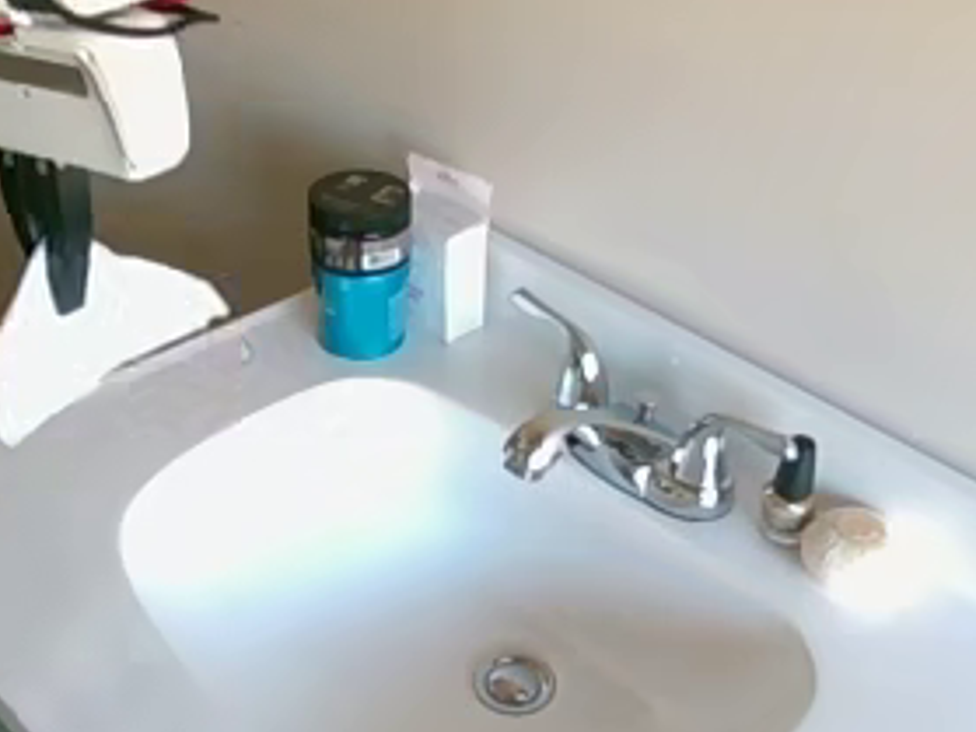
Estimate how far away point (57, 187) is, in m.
0.73
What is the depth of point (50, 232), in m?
0.74
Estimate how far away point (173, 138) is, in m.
0.68
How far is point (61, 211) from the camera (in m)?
0.74
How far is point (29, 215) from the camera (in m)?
0.75
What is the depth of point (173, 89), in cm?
67.4
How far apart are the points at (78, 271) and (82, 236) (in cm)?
2.1
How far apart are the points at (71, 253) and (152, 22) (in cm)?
15.0
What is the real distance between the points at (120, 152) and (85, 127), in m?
0.03
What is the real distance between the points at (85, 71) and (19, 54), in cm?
5.3
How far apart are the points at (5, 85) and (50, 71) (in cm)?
3.7
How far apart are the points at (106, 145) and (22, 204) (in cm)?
10.1
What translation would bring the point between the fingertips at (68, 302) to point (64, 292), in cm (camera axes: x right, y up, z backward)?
0.3, 0.5, 1.7
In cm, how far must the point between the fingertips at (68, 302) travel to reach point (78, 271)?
2.4
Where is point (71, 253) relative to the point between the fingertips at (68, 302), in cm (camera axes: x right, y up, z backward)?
0.9, 2.5, 2.5
